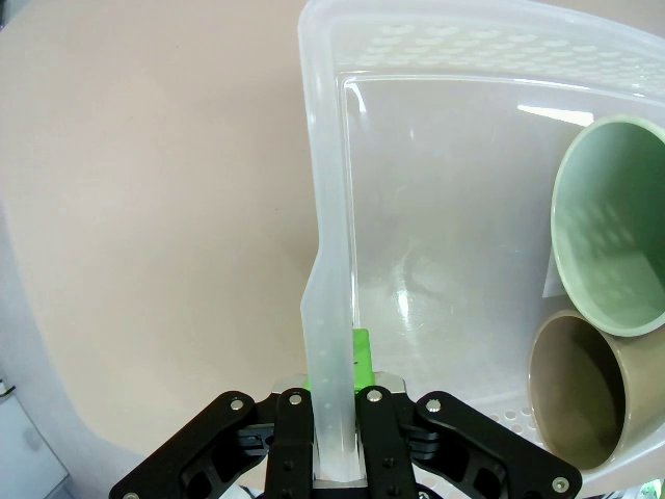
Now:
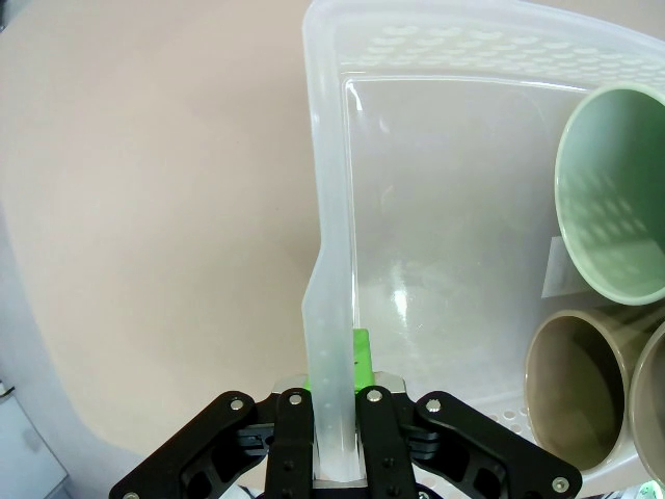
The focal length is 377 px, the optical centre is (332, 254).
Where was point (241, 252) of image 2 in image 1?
[241, 252]
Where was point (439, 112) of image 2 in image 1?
[438, 113]
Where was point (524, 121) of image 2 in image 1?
[523, 121]
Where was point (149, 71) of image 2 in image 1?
[148, 71]
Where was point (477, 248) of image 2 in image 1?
[476, 249]
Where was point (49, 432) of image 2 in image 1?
[49, 432]
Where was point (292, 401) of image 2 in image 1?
on the gripper
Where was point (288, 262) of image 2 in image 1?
[287, 262]
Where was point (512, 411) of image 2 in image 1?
[513, 411]
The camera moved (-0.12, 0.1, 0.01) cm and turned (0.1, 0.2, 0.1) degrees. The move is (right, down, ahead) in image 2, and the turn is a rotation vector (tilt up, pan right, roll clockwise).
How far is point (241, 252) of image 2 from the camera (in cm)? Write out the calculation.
In image 1: (241, 252)
Lens distortion: small
With the camera's turn undone = (241, 252) rotated by (-0.1, -0.2, -0.1) degrees = (240, 253)
Shift in x = 240 − 241 = -1 px, too small to triangulate
Estimated depth ≈ 27.4 cm
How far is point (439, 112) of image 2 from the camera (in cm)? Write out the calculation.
In image 1: (438, 113)
Lens distortion: too large to triangulate
Estimated depth ≈ 20.1 cm
